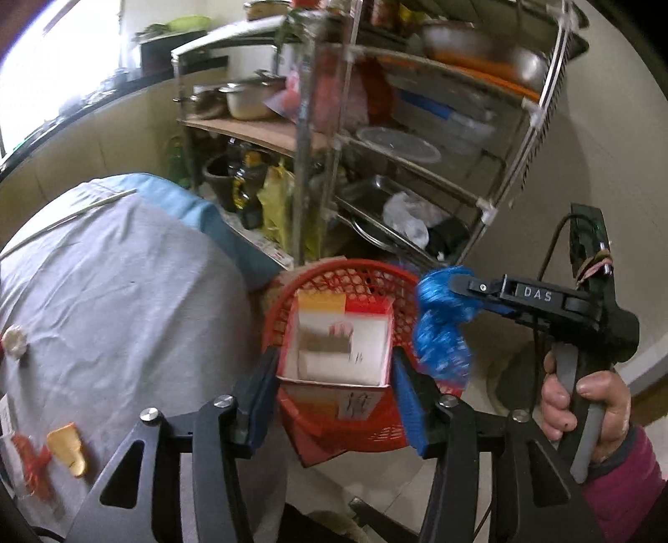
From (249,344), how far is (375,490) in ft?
2.280

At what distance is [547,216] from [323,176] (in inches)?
26.36

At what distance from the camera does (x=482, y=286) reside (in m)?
0.190

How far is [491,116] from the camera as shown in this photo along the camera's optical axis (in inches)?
14.88

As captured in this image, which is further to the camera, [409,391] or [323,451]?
[323,451]

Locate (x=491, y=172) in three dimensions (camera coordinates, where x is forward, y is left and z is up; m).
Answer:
(0.487, -0.381, 0.274)

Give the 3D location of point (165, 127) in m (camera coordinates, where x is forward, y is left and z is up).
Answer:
(1.027, 0.967, 0.917)

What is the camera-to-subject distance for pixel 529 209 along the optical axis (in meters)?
0.592

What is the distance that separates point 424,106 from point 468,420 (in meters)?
0.636

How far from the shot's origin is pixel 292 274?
1.661 feet

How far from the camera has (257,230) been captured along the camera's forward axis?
0.867m

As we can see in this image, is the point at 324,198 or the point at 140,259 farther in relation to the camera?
the point at 324,198

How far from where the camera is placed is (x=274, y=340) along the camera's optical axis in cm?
27.0

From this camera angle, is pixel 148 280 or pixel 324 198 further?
pixel 324 198

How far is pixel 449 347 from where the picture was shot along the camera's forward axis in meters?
0.195

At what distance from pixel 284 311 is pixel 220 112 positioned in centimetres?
76.1

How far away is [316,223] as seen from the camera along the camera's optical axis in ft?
2.041

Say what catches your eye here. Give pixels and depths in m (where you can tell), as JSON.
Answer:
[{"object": "grey cloth", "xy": [105, 293]}, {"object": "blue bag", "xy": [443, 330], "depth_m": 0.212}, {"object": "red mesh basket", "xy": [334, 276]}]
